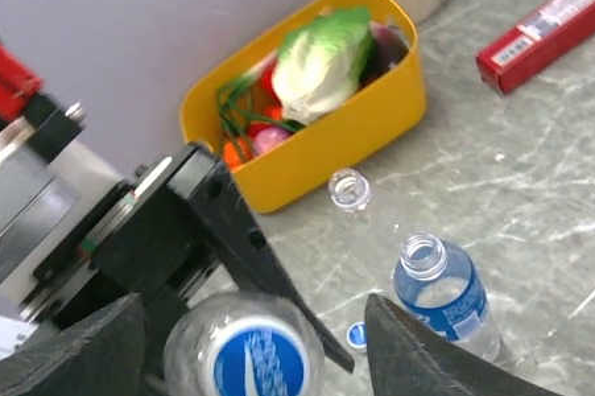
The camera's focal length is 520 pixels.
1. How far apart are the fingertips and the labelled bottle at pixel (439, 300)?
a) 26.6 centimeters
b) 14.9 centimeters
a
2. The plain bottle at pixel (347, 190): left or right of the hand?
a) right
b) left
a
3. Forward gap along the tool axis between gripper tips and the plain bottle at pixel (347, 190)?
a) 66.1 centimeters
b) 12.7 centimeters
c) 38.2 centimeters
d) 22.0 centimeters
d
